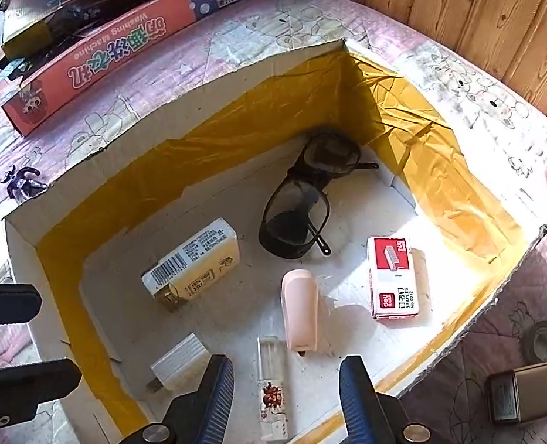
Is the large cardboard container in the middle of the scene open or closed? The container is open at the top.
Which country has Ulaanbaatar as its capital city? Mongolia
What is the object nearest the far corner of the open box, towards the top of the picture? It is a pair of glasses with dark frames.
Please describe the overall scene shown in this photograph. An open cardboard box lined along its inner sides with shiny brown tape rests on a pale patterned fabric. Inside it are several small items, including glasses, small boxes, a pink rounded object and a clear tube-like object. Dark gripper fingers are visible at the edges of the picture, and a red box with printed lettering lies at the upper left.
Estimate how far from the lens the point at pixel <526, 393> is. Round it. Maybe 0.20 m.
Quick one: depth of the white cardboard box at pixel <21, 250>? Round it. That's 0.20 m.
